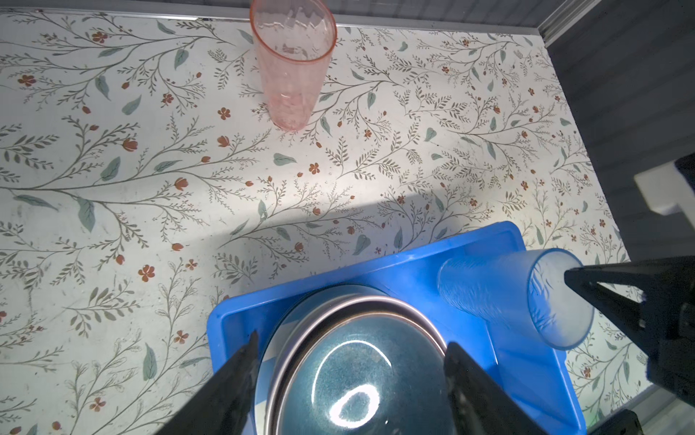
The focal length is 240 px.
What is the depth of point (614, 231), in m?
0.501
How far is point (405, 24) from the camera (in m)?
0.475
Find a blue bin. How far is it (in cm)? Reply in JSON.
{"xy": [525, 366], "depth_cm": 32.6}
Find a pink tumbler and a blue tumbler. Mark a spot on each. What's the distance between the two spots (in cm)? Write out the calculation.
Pink tumbler: pixel (298, 71), depth ≈ 24.0 cm
Blue tumbler: pixel (510, 289), depth ≈ 23.2 cm
Gap across the image ≈ 28.4 cm
Depth gap = 24.0 − 23.2 = 0.8 cm
Straight-line distance = √(gap across the image² + depth gap²) = √(28.4² + 0.8²) = 28.4 cm
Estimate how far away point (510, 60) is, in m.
0.527
